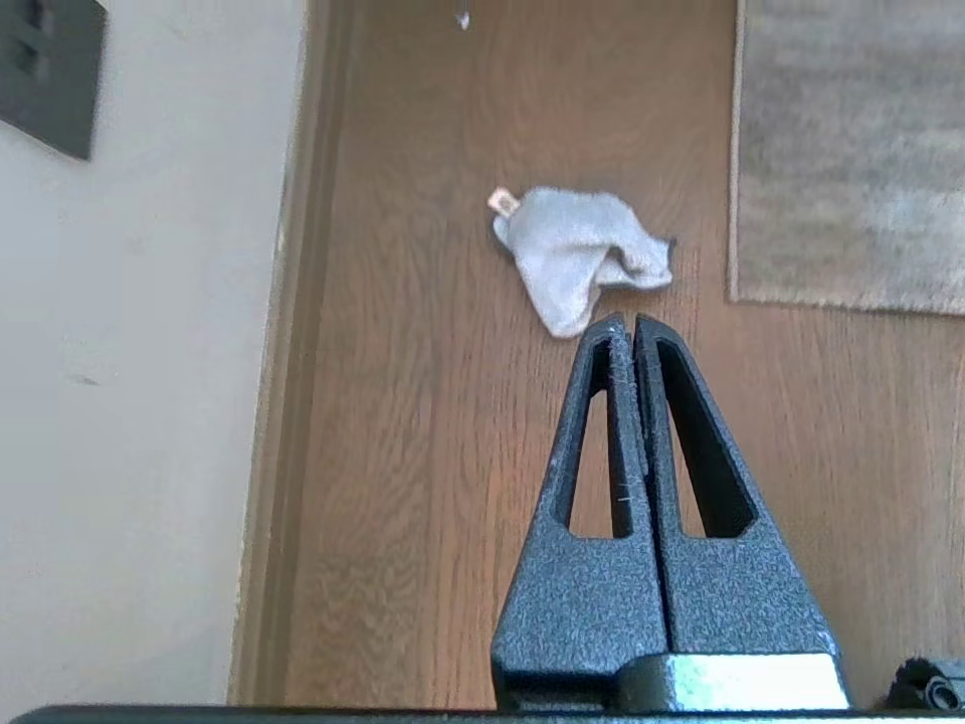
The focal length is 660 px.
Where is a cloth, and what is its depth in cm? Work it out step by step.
Pixel: (575, 237)
Edges: (520, 272), (631, 209)
Size in pixels = √((631 − 520)² + (272 − 209)²) = 128 px
True size ≈ 11.8 cm
Depth = focal length × true size / size in pixels = 660 × 11.8 / 128 = 60.8 cm
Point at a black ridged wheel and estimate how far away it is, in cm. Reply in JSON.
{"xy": [946, 685], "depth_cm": 52.8}
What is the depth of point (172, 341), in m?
0.427
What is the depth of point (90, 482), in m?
0.363
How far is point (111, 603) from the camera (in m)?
0.392
